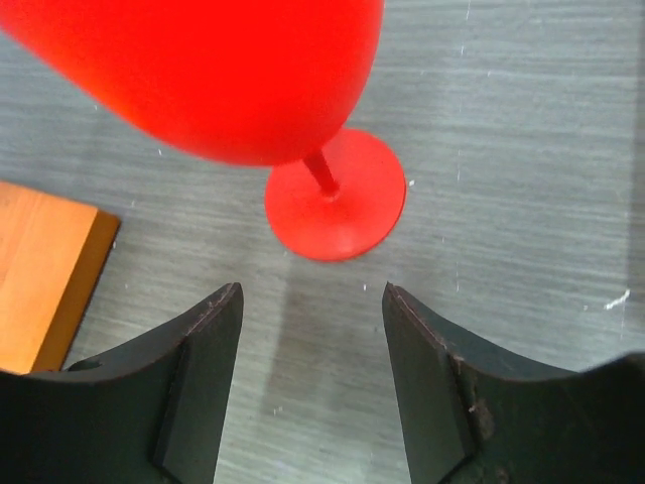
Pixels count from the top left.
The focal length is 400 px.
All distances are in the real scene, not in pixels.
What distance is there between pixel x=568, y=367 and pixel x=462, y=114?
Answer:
Between pixel x=568, y=367 and pixel x=462, y=114, the distance is 12.8 centimetres.
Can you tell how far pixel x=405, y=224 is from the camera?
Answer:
In this image, the depth of pixel x=405, y=224 is roughly 19.5 centimetres.
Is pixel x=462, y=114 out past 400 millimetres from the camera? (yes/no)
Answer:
no
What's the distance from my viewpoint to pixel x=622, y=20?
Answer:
Pixel x=622, y=20 has a depth from the camera of 19.5 centimetres.
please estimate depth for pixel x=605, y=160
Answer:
From the lens, pixel x=605, y=160 is about 18.0 centimetres away.
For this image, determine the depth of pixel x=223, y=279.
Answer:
From the lens, pixel x=223, y=279 is about 21.2 centimetres away.
